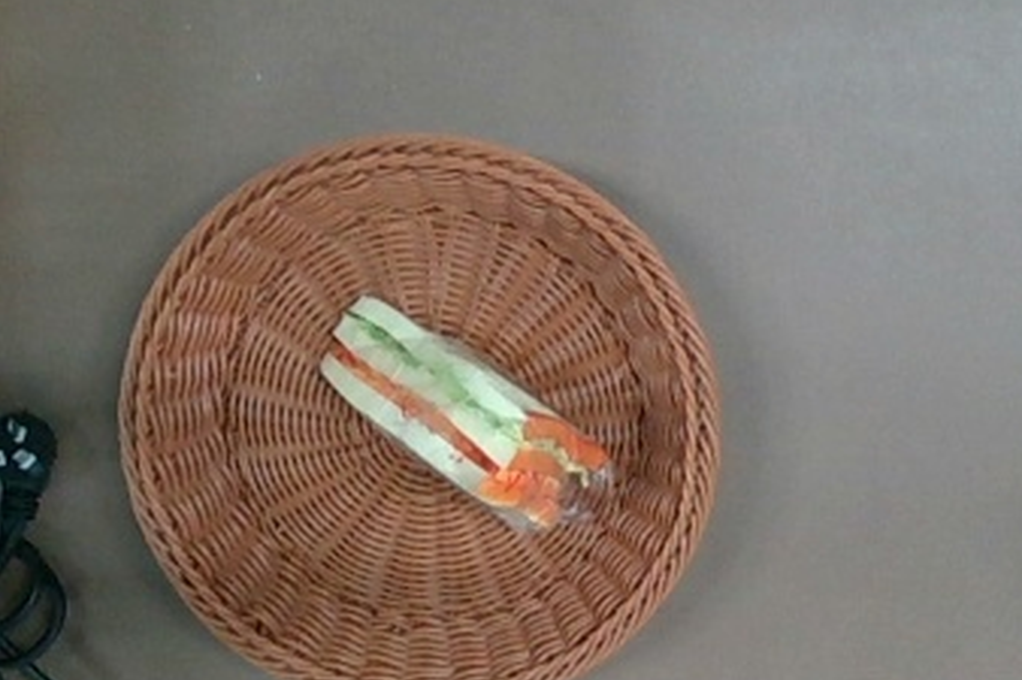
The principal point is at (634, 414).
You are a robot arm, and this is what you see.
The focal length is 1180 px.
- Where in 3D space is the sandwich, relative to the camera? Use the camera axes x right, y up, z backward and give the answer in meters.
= [-0.079, 0.000, -0.557]
